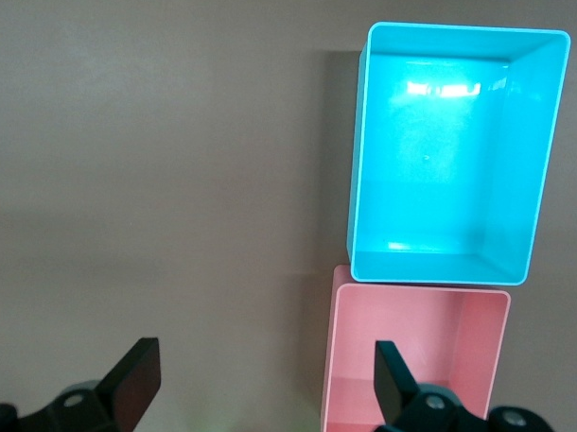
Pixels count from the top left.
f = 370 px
Query: Work out how far point (568,30) is from the camera's viewpoint. Answer in centimetres.
Result: Somewhere near 50.5cm.
Query: Is point (8,366) more distant from the camera than 100cm?
Result: No
Query: depth of point (35,255)
Answer in centimetres.
Result: Maybe 57.8cm.
Query: Distance of point (29,70) from the lens, in centimetres?
Result: Point (29,70) sits about 51.8cm away.
Query: From the camera's point of view, is point (554,226) more than 30cm away?
Result: Yes
Query: Range to point (100,237), in centimetres?
Result: Estimated at 57.2cm.
Query: Need depth of point (283,163) from the camera. Answer in centimetres.
Result: I'd say 54.8cm.
